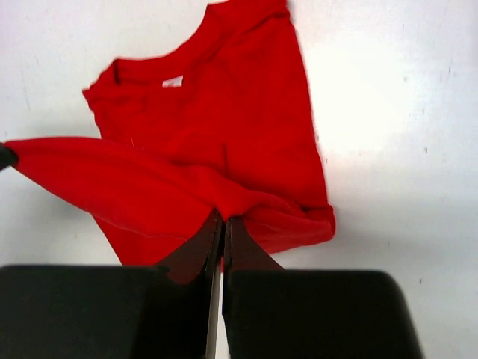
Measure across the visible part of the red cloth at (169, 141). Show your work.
Physical size ~ 25.8 cm
Edge pixels: (20, 171), (311, 114)
Size in pixels = sqrt((311 - 20)**2 + (171 - 114)**2) = 297 px
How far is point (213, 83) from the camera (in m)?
0.301
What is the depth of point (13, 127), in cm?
42.1
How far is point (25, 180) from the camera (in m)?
0.423
